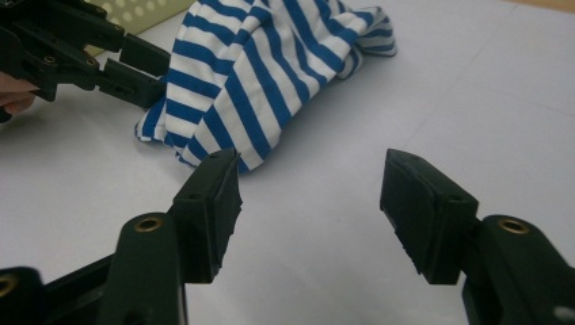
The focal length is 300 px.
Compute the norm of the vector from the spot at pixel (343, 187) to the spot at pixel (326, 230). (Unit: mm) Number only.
32
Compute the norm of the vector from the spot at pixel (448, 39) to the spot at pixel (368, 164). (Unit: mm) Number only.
170
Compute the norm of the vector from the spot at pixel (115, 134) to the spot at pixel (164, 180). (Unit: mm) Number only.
74
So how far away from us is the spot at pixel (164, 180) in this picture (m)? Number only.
0.202
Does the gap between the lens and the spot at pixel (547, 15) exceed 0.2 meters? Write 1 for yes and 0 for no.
1
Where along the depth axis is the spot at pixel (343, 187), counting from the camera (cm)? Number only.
18.4
